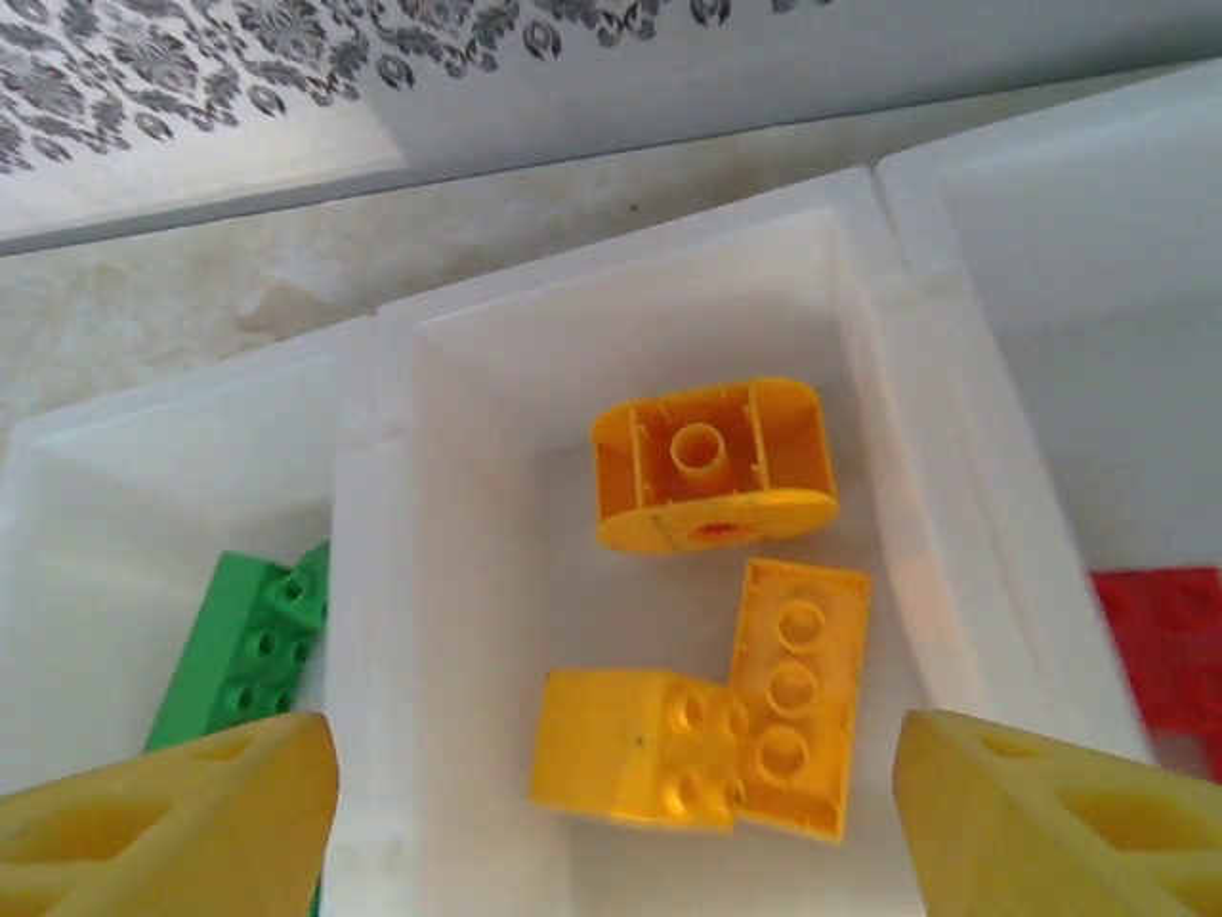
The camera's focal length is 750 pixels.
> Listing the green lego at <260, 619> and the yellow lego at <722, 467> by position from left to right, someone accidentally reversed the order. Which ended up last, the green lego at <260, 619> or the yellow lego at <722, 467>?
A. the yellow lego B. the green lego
B
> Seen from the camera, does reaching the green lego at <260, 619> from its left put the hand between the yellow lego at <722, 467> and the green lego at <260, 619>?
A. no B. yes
A
